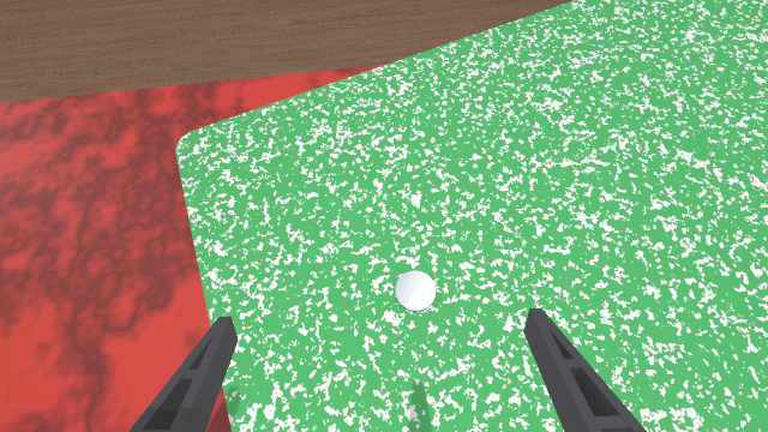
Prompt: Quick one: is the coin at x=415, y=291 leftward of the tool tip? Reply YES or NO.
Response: NO

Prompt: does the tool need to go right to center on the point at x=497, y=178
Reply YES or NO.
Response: YES

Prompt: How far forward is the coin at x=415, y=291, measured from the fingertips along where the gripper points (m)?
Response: 0.08 m

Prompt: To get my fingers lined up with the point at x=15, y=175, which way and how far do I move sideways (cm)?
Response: 25 cm to the left

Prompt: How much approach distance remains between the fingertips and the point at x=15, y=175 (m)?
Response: 0.16 m

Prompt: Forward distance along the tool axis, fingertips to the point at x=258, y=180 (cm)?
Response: 15 cm

